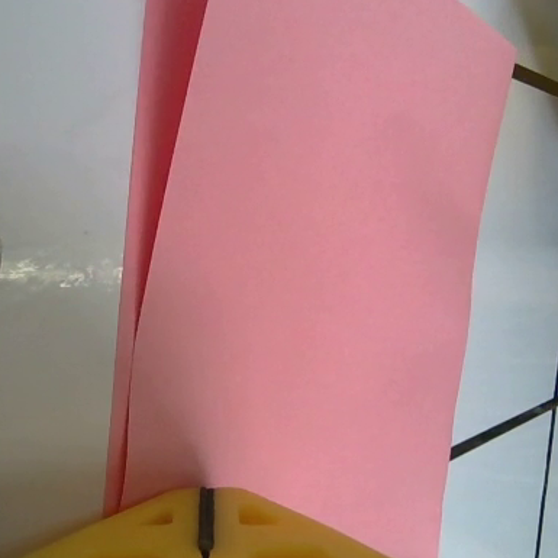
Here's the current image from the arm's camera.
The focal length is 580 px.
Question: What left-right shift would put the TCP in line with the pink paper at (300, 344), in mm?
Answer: 18 mm to the right

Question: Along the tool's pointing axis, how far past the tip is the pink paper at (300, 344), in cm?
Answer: 2.4 cm

